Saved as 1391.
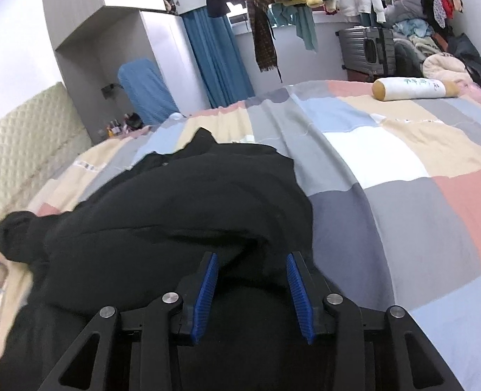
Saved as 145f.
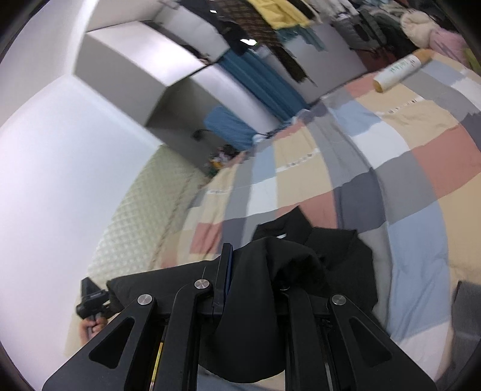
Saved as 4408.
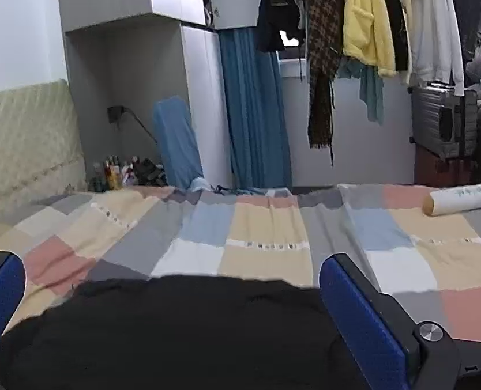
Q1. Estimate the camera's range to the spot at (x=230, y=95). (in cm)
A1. Around 239.7cm.

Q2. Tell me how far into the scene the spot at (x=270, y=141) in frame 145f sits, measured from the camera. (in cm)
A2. Depth: 102.1cm.

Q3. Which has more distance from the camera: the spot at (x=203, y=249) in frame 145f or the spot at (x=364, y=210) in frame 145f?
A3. I think the spot at (x=203, y=249) in frame 145f.

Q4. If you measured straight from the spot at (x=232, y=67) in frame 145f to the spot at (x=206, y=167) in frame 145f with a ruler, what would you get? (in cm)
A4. Straight line: 125.2cm.

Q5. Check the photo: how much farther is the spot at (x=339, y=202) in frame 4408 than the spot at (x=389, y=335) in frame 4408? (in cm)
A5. Close to 104.1cm.

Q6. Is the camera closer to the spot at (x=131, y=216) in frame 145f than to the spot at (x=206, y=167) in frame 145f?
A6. Yes

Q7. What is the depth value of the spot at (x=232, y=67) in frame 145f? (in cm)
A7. I'd say 172.3cm.

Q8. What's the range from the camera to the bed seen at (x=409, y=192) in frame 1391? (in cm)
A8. I'd estimate 23.3cm.

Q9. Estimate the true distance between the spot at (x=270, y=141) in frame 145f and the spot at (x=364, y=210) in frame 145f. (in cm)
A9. Close to 75.0cm.

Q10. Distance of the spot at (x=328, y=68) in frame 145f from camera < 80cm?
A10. No

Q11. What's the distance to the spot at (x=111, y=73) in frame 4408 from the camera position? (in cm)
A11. 171.7cm from the camera.

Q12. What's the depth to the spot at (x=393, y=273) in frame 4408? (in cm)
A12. 75.1cm from the camera.

